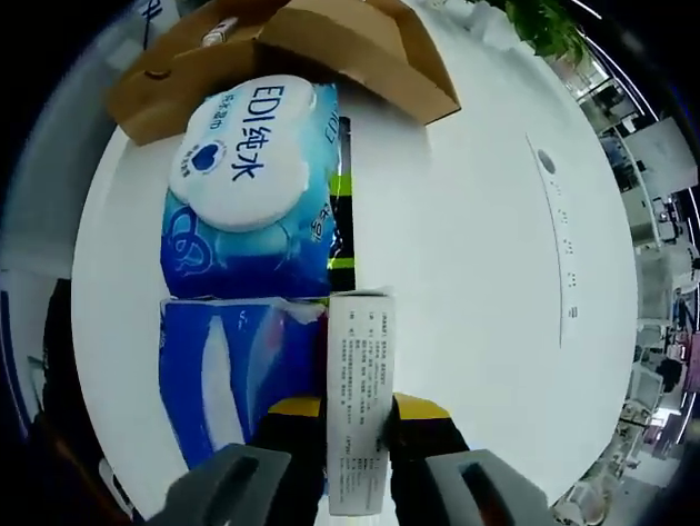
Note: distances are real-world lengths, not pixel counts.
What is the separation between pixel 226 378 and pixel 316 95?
0.159 metres

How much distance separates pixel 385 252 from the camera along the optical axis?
0.164m

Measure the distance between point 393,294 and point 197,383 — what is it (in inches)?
5.23

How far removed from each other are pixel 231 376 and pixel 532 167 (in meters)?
0.362

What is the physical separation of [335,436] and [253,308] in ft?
0.211

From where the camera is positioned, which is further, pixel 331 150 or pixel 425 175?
pixel 425 175

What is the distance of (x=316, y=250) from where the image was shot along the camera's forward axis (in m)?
0.114

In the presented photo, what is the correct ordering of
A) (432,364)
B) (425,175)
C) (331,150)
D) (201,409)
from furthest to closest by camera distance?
(425,175)
(432,364)
(331,150)
(201,409)

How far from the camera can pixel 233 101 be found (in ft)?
0.326

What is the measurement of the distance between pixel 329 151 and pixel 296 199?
2.18 inches

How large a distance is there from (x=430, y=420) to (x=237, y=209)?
11.3 cm

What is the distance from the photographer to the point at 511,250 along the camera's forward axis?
18.5 centimetres

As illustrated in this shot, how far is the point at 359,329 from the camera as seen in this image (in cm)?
9.1

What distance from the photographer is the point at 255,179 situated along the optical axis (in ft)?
0.294

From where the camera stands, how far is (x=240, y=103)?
99mm

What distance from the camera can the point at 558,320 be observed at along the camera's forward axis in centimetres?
18.5

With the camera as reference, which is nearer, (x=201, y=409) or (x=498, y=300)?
(x=201, y=409)

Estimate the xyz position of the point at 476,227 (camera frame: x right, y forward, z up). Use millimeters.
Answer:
(108, 181, 33)

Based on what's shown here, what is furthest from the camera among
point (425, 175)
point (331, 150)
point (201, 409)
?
point (425, 175)

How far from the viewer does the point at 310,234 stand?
0.355ft

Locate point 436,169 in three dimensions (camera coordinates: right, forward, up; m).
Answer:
(0.074, 0.185, 0.083)

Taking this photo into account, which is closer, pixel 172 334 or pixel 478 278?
pixel 172 334

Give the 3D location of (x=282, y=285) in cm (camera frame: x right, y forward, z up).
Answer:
(-3.2, 10.8, -1.0)
